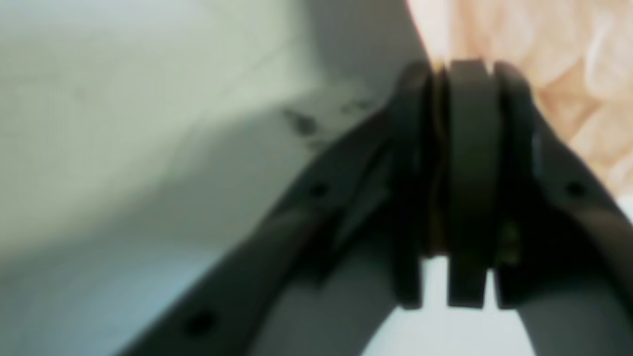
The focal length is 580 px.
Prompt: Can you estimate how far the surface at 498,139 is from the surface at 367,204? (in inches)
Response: 1.0 in

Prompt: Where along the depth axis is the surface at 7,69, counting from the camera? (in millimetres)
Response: 116 mm

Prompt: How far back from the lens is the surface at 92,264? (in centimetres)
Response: 11.9 cm

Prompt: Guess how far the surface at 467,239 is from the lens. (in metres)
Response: 0.092 m

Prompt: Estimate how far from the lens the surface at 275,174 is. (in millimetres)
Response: 116 mm

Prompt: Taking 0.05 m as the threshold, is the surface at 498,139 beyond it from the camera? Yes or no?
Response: Yes

